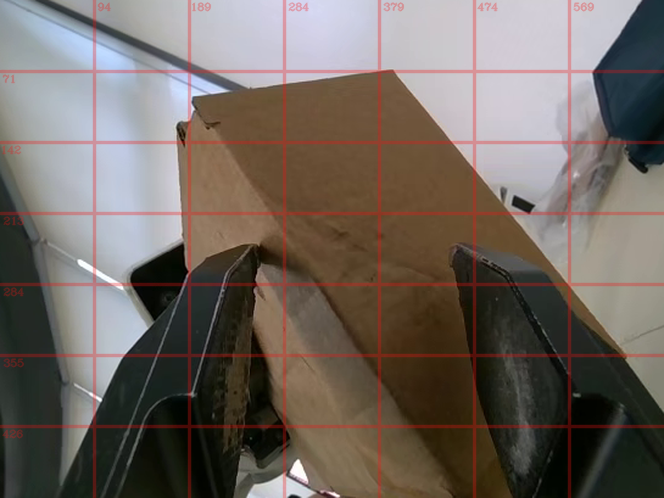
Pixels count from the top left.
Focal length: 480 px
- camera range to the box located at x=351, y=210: 10.8 cm
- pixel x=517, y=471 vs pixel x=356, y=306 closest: pixel x=517, y=471
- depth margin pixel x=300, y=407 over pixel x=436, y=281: 2.9 cm
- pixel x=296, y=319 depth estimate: 10.9 cm
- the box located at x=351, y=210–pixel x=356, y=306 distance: 2.4 cm
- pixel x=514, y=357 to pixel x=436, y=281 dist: 3.6 cm
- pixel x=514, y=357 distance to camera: 7.2 cm
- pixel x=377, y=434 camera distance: 9.8 cm
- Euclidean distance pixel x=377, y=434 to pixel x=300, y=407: 4.3 cm
